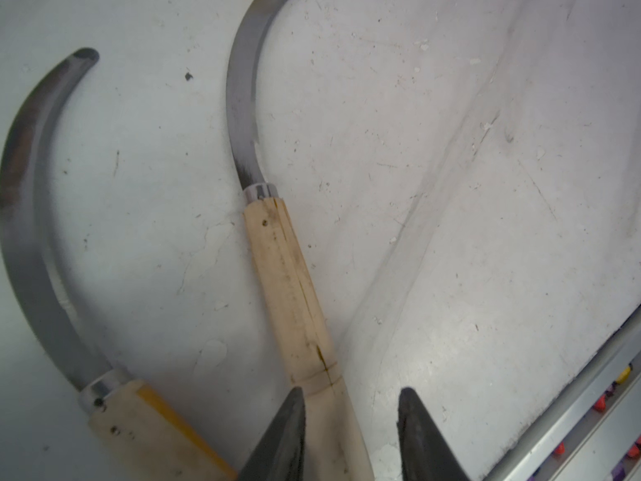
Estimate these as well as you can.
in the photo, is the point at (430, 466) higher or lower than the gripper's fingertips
lower
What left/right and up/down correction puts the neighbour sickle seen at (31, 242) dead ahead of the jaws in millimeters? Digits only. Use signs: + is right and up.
(-152, 30)
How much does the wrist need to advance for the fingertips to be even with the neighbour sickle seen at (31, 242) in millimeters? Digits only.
55
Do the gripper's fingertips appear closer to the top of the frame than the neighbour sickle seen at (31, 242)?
no
